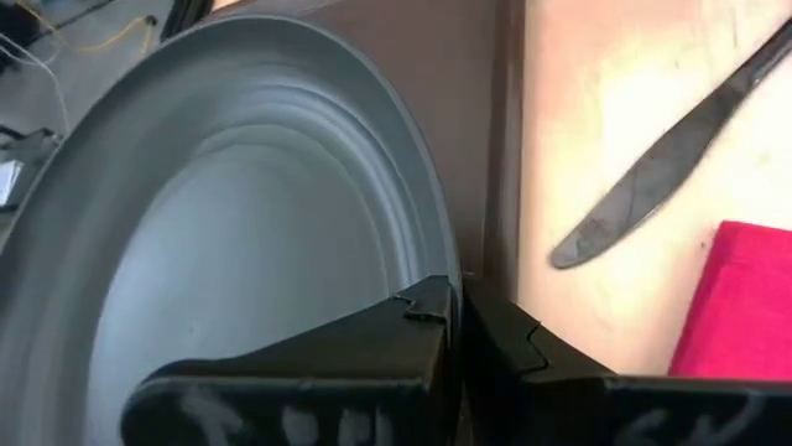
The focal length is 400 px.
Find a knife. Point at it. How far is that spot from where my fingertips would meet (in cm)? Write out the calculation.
Where the fingertips would meet: at (436, 297), depth ≈ 11.0 cm
Knife: at (663, 166), depth ≈ 19.1 cm
Ahead = object depth - fingertip depth = 19.1 - 11.0 = 8.1 cm
Right of the fingertips ≈ 11.7 cm
Down from the fingertips ≈ -4.8 cm
Total distance = sqrt(ahead^2 + right^2 + down^2) = sqrt(8.1^2 + 11.7^2 + (-4.8)^2) = 15.0 cm
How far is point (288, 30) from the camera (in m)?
0.156
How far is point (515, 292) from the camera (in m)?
0.184
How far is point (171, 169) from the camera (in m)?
0.206
